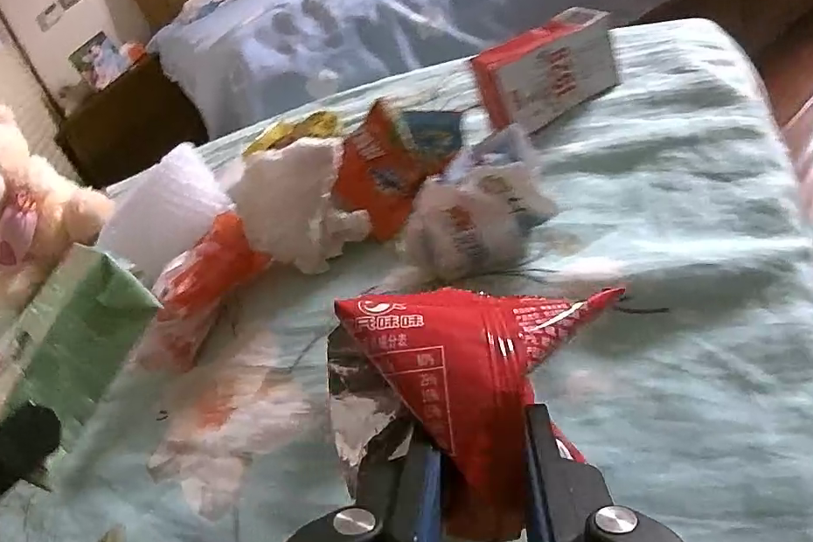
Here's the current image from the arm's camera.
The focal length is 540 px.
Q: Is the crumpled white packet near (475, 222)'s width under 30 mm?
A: no
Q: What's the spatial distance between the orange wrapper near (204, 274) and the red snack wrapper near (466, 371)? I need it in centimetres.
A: about 21.4 cm
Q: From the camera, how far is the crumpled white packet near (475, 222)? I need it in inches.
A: about 8.1 in
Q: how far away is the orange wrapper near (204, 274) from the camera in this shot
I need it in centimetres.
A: about 26.2 cm
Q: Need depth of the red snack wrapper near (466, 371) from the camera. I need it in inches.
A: about 4.1 in
